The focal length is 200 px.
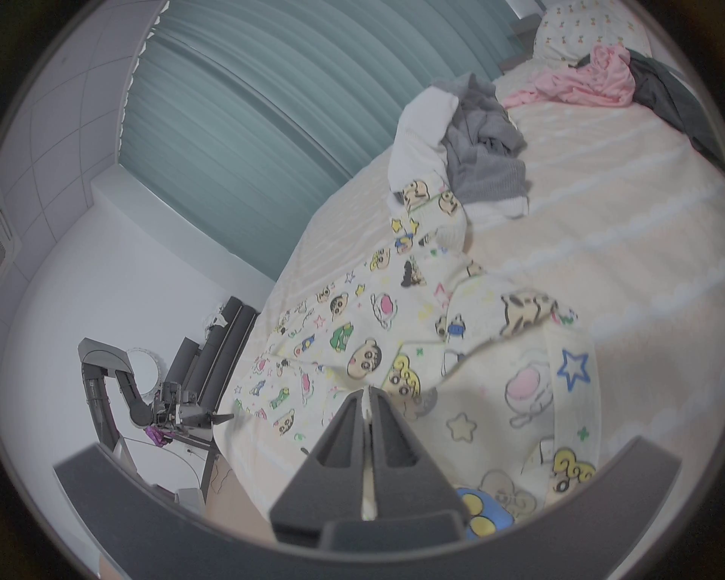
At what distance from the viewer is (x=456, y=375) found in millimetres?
144

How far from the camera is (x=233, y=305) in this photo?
194.4cm

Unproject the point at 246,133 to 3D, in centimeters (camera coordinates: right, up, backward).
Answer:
(-86.9, 116.9, -108.1)

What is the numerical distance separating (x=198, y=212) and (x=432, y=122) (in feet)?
7.75

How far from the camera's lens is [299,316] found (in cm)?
44.3

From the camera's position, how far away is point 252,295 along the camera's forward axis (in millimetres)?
2142

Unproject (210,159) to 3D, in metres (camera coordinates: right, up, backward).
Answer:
(-1.291, 1.114, -1.201)

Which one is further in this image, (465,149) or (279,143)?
(279,143)

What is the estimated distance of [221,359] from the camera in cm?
163.3

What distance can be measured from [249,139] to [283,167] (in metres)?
0.35

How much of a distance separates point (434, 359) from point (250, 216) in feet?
6.75

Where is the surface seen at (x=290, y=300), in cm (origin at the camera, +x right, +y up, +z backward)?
(-22.7, -3.3, -59.7)

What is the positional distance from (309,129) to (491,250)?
147.4cm

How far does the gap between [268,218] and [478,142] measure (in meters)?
1.87

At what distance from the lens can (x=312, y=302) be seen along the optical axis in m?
0.43

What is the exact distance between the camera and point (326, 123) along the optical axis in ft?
3.44

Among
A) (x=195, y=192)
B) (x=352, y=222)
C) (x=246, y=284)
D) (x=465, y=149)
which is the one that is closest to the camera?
(x=465, y=149)

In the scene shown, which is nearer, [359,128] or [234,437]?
[234,437]

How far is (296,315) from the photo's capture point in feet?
1.48

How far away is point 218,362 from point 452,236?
2217 millimetres

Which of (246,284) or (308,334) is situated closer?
(308,334)

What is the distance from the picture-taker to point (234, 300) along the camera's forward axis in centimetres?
196.7

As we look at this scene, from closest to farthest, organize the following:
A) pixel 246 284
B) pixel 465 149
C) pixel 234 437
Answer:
pixel 465 149, pixel 234 437, pixel 246 284
